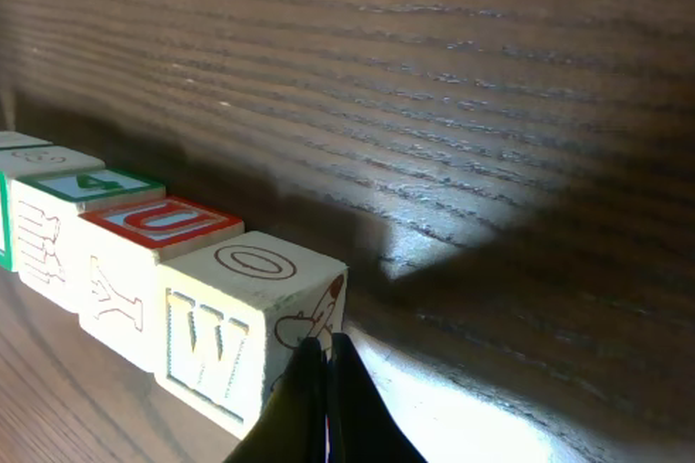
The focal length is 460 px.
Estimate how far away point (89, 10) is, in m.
0.137
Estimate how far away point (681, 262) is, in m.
0.071
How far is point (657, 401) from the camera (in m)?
0.076
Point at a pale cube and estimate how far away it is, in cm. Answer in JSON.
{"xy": [48, 196], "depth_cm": 10.9}
